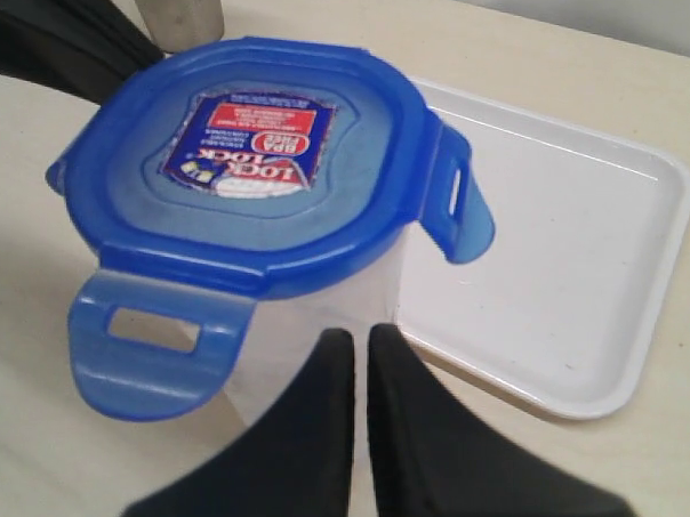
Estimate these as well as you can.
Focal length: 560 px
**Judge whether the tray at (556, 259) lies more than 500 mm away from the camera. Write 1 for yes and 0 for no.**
0

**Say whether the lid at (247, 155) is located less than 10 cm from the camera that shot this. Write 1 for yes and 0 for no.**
0

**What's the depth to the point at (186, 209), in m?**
That's 0.12 m.

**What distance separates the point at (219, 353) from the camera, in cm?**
I'd estimate 11 cm.

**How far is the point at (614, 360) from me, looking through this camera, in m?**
The depth is 0.30 m.

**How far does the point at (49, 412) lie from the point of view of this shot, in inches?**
Maybe 12 in.

